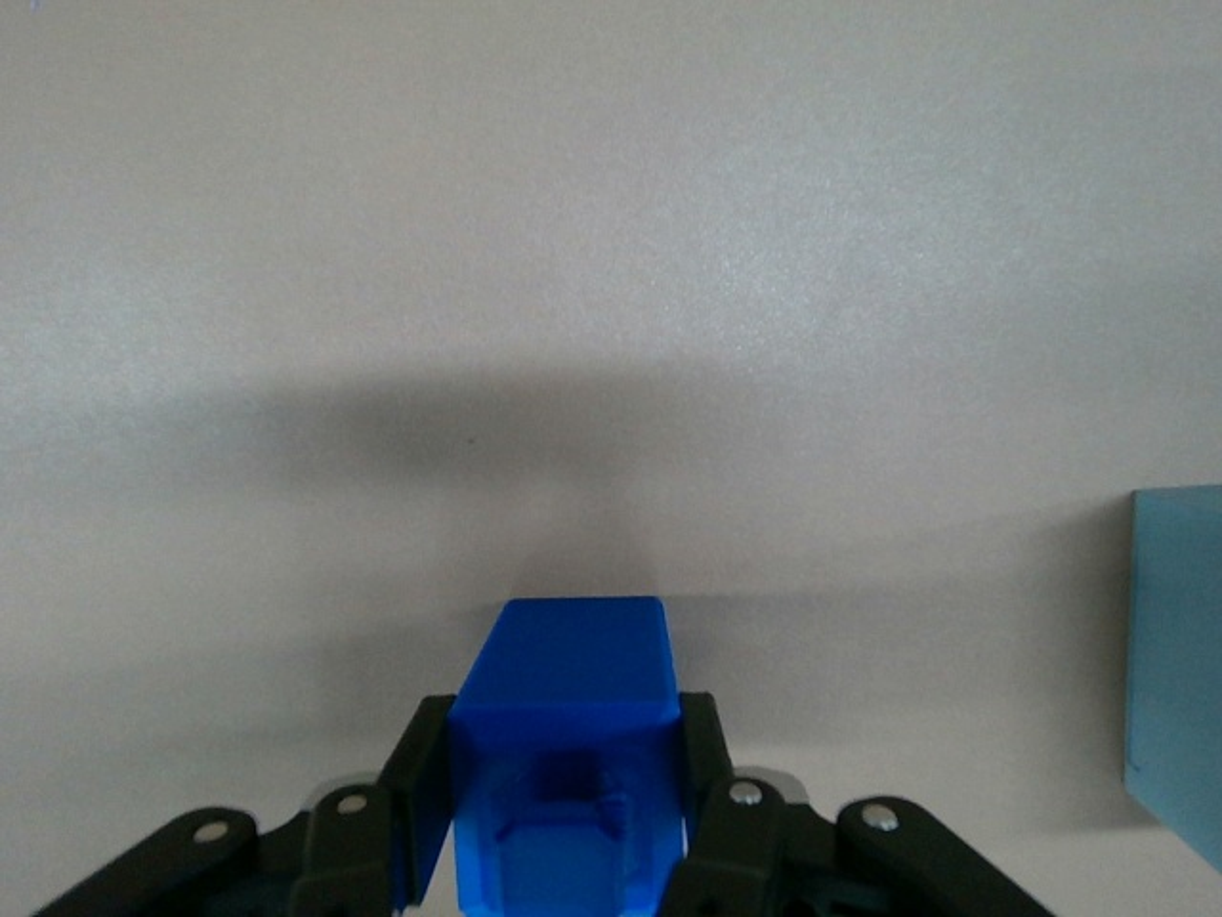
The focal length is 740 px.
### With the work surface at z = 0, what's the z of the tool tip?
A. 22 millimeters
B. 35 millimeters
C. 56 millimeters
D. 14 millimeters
C

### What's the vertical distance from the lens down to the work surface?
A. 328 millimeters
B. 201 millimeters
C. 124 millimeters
B

